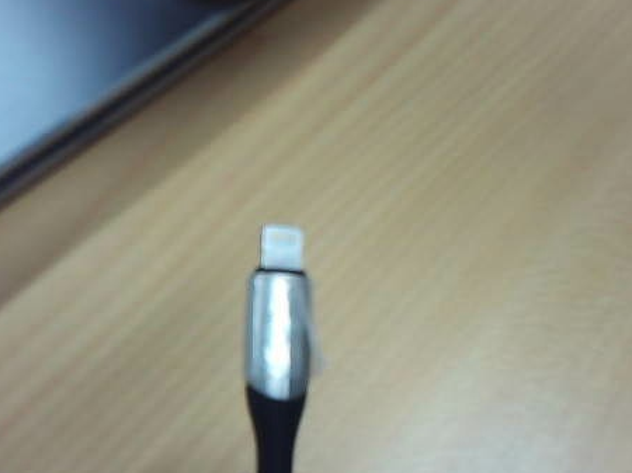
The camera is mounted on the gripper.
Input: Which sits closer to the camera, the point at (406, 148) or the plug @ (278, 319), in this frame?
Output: plug @ (278, 319)
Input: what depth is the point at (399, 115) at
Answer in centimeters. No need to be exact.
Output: 20
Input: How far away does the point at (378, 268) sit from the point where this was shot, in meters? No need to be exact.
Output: 0.17
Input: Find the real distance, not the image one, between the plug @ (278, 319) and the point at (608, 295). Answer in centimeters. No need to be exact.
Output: 13
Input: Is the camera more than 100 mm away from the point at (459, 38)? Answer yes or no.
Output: Yes
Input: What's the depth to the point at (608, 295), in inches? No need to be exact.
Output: 7
